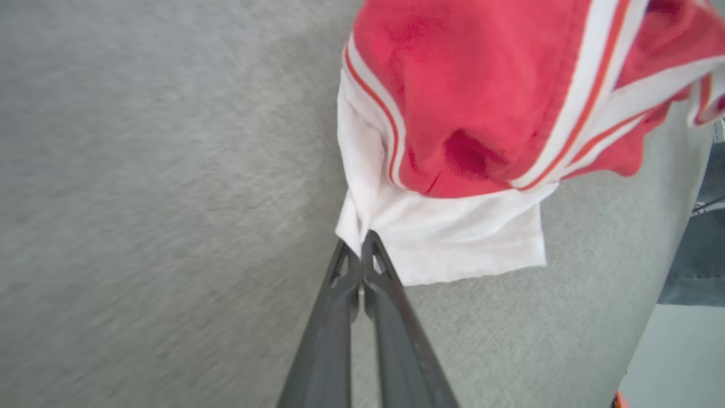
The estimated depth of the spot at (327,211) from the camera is 4.4 in.
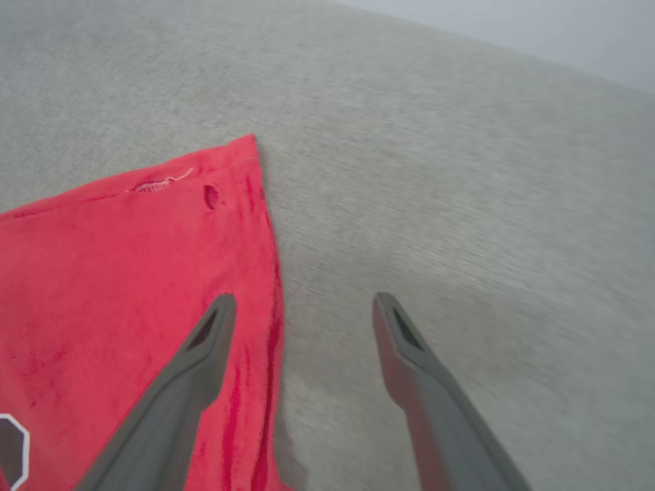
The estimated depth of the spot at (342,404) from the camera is 6.9 in.
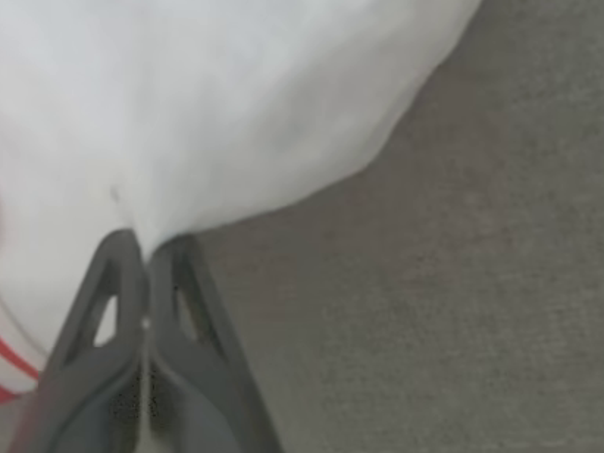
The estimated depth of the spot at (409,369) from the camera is 6.5 in.
